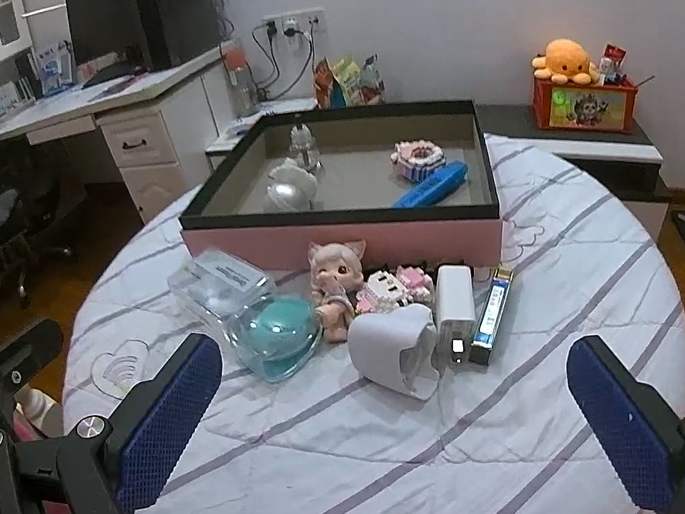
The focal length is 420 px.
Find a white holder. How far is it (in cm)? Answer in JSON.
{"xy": [390, 348], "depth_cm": 23.4}
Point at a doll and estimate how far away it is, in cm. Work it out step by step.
Position in the image: (337, 278)
Endpoints: (336, 244), (340, 342)
Apparent span = √((340 - 336)² + (342 - 244)²) = 98 px
Actual span ≈ 7.4 cm
Depth = focal length × actual span / apparent span = 420 × 7.4 / 98 = 31.7 cm
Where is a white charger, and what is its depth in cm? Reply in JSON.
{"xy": [457, 320], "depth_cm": 25.3}
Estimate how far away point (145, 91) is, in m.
1.03
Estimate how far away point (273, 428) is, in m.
0.23
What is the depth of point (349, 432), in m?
0.23
